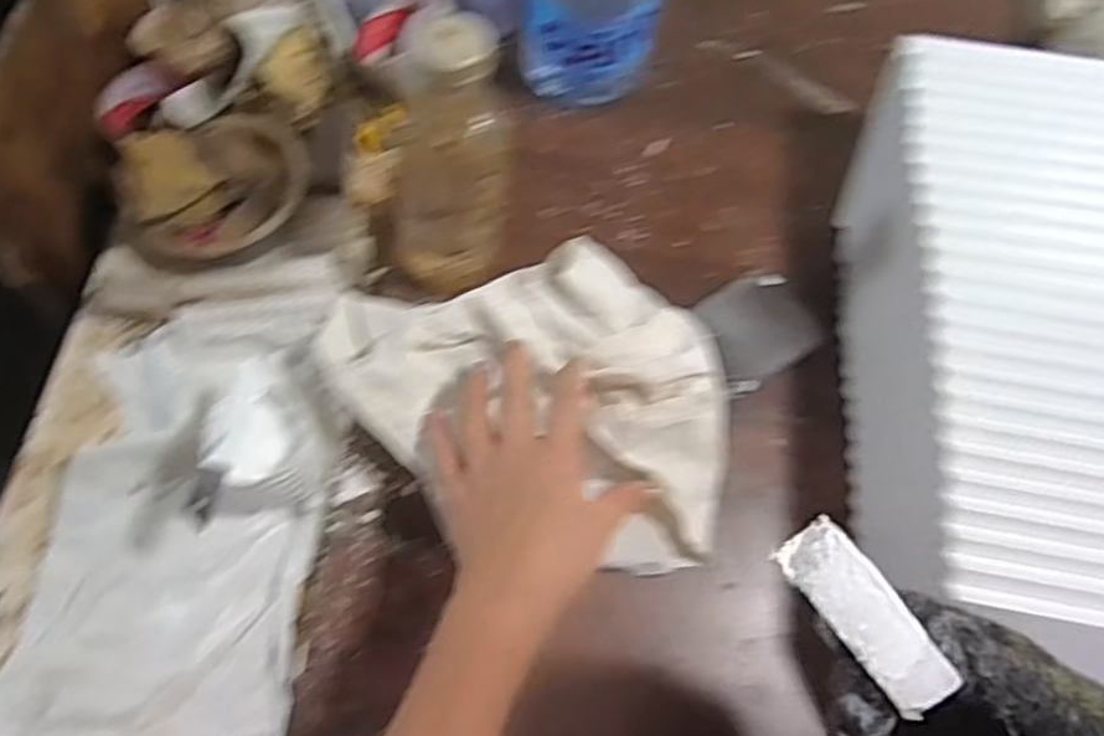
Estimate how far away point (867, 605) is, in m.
0.292
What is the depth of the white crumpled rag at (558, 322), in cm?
52.2
